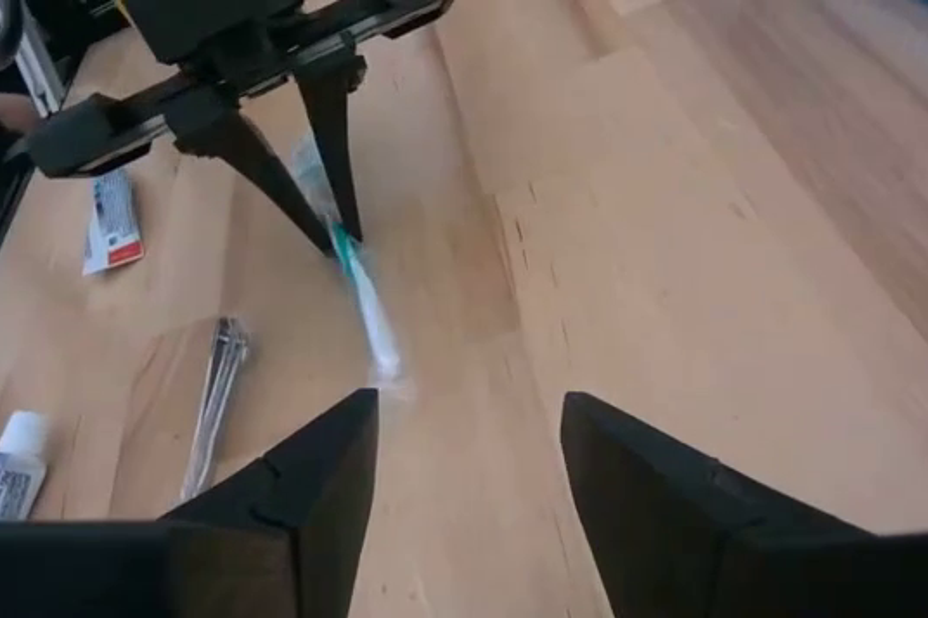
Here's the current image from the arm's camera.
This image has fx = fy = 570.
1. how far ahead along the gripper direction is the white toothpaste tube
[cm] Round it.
10
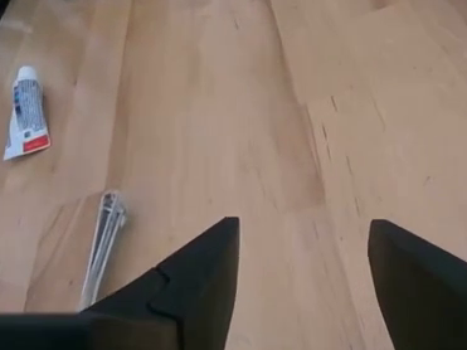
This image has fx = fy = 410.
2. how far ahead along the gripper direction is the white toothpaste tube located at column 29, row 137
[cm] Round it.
21
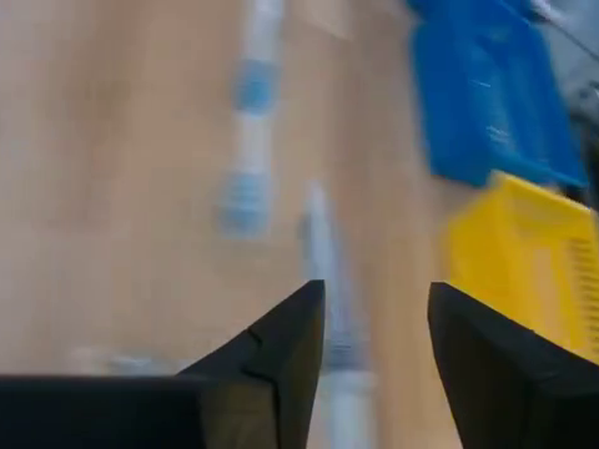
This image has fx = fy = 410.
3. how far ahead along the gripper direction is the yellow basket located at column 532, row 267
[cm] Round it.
18
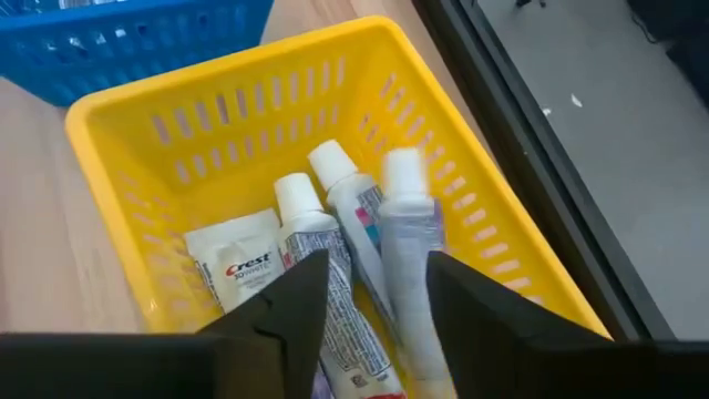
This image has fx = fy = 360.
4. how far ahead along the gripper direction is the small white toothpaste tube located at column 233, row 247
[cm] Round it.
3
